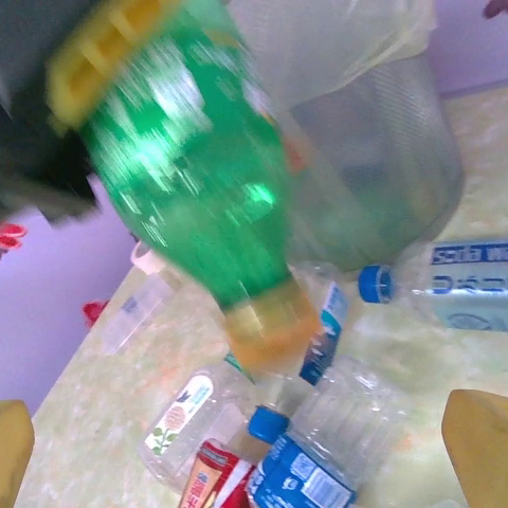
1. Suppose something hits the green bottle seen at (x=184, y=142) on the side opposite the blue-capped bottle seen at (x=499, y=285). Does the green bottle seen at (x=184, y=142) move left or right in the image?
right
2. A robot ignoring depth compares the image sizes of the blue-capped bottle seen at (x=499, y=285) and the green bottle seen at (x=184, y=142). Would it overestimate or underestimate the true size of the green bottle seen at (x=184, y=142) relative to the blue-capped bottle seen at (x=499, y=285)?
overestimate
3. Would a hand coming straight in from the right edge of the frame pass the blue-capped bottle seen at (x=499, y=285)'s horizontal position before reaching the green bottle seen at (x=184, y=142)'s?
yes
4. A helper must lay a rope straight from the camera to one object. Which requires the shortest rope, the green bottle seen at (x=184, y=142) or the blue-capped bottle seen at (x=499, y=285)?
the green bottle
